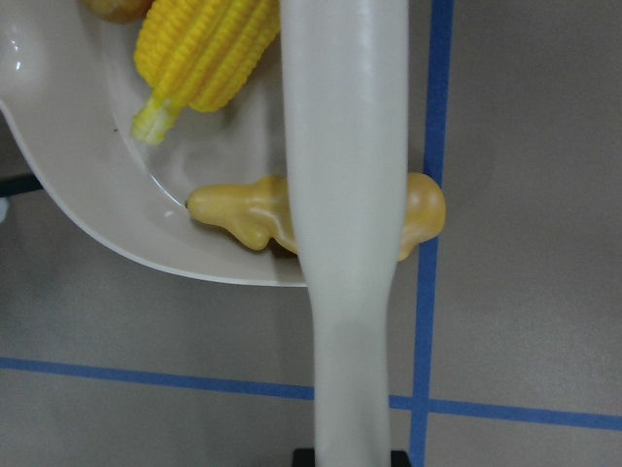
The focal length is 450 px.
How far from the camera would you say pixel (338, 291) is?
A: 29.8 centimetres
B: 14.2 centimetres
C: 62.5 centimetres
D: 6.8 centimetres

B: 14.2 centimetres

Calculate the distance from pixel (458, 25) to pixel (419, 93).
A: 6.2 centimetres
B: 19.4 centimetres
C: 11.0 centimetres
D: 3.5 centimetres

D: 3.5 centimetres

How far off is pixel (458, 25) from whoever took this picture?
A: 31.3 centimetres
B: 21.4 centimetres

B: 21.4 centimetres

